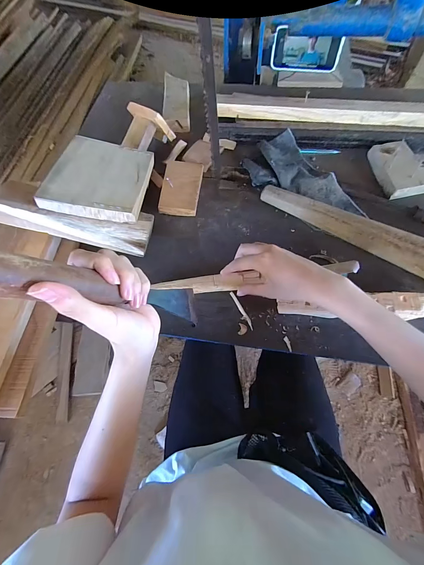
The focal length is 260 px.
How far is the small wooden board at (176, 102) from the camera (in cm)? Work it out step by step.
Edges: (175, 76), (175, 132)
Actual size across the view ~ 12.9 cm
Apparent size = 132 - 76 = 56 px
Depth = focal length * actual size / apparent size = 260 * 12.9 / 56 = 59.9 cm
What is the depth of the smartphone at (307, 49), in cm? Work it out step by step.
Edges: (271, 45), (339, 59)
Actual size across the view ~ 16.2 cm
Apparent size = sqrt((339 - 271)**2 + (59 - 45)**2) = 69 px
Depth = focal length * actual size / apparent size = 260 * 16.2 / 69 = 61.0 cm
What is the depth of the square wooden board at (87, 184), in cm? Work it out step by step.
Edges: (42, 181), (142, 204)
Actual size across the view ~ 17.4 cm
Apparent size = sqrt((142 - 42)**2 + (204 - 181)**2) = 103 px
Depth = focal length * actual size / apparent size = 260 * 17.4 / 103 = 43.9 cm
